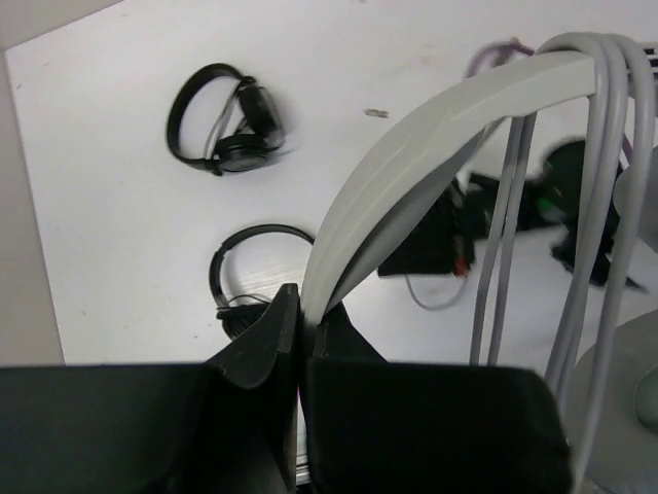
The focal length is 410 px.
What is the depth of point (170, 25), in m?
0.612
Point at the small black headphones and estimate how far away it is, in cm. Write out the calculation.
Pixel: (243, 151)
Edges: (203, 169), (252, 77)
Size in the image = √((252 − 203)² + (169 − 77)²) = 104 px
Actual size ≈ 13.7 cm
Depth = focal length × actual size ÷ size in the image = 410 × 13.7 ÷ 104 = 54.0 cm
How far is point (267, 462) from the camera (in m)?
0.067
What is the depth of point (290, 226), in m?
0.537
